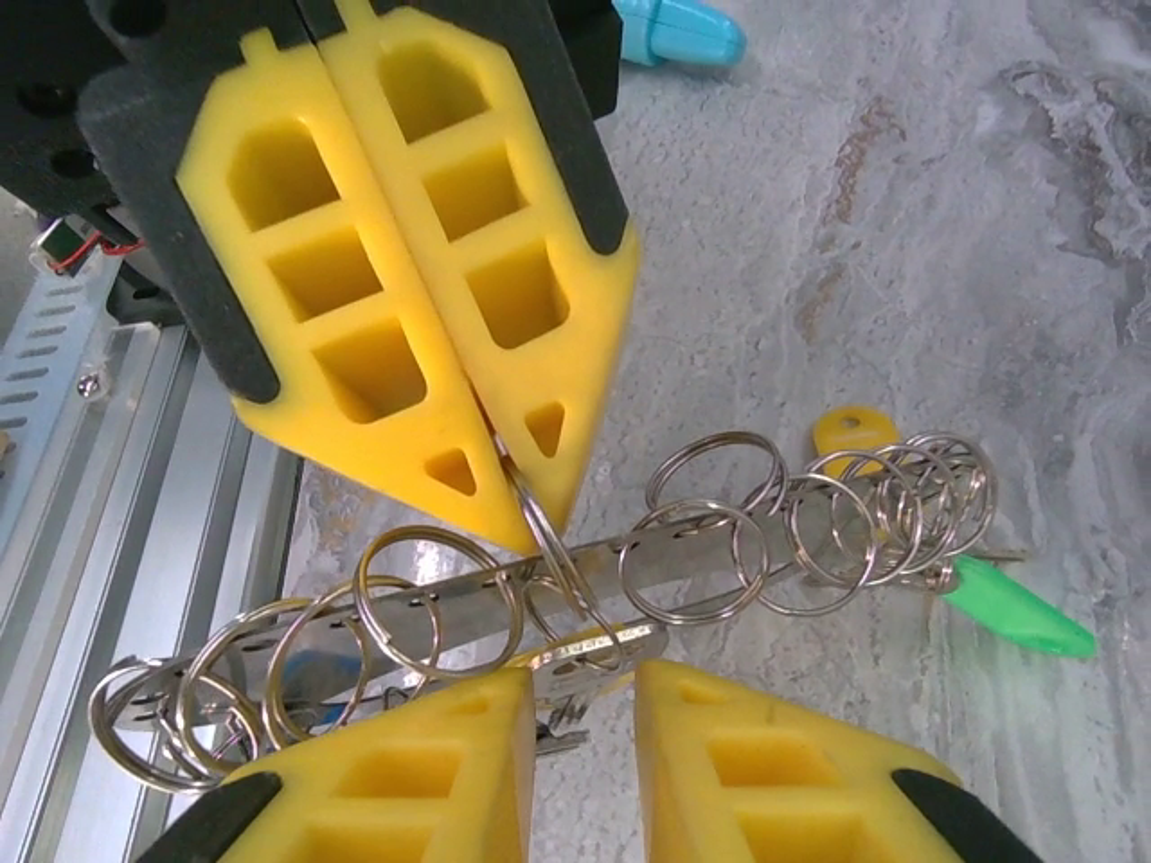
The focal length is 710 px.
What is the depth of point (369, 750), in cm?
7.1
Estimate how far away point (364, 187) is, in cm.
7.7
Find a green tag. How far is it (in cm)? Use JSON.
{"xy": [990, 594], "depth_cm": 15.4}
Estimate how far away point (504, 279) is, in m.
0.084
